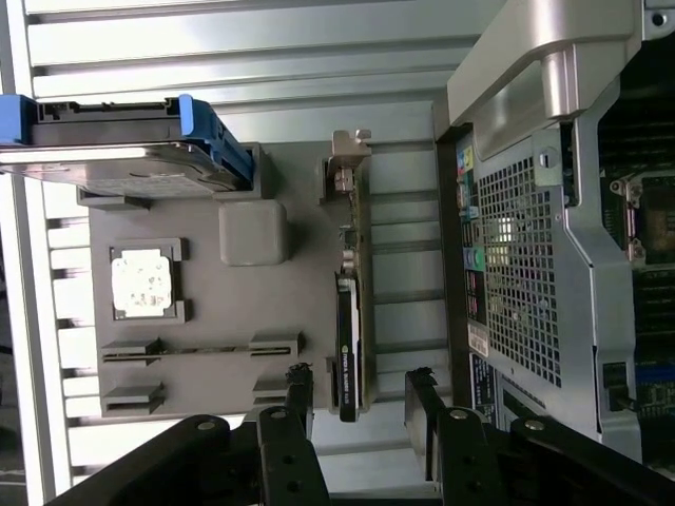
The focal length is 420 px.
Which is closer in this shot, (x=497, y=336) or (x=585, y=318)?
(x=585, y=318)

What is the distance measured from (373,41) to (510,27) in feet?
0.549

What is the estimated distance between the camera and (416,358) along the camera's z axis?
33.3 cm

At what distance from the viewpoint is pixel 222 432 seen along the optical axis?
0.097 m

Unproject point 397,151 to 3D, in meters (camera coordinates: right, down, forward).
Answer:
(0.048, -0.084, 0.328)

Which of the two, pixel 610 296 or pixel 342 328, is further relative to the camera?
pixel 342 328

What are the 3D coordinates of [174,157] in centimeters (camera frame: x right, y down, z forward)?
(-7.3, -4.5, 18.6)

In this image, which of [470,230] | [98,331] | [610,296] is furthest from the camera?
[98,331]

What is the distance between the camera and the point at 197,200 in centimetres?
32.0

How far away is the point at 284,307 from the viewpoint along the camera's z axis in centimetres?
32.6

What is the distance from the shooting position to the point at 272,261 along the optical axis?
0.184 meters

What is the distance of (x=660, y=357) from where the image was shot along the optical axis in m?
0.315

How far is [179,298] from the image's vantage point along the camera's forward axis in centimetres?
31.9

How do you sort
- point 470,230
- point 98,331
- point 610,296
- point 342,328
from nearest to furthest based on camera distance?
point 610,296 → point 342,328 → point 470,230 → point 98,331

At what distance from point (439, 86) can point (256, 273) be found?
0.205m

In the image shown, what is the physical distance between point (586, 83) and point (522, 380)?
6.00 inches

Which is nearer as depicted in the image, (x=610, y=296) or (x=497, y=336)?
(x=610, y=296)

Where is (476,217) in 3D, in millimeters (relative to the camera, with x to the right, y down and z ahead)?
(95, -28, 283)

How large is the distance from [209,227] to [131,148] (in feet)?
0.491

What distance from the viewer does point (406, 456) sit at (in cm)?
33.4

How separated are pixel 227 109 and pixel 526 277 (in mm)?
251

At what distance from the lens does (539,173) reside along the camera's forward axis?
0.176 m

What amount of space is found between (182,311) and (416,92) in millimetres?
247
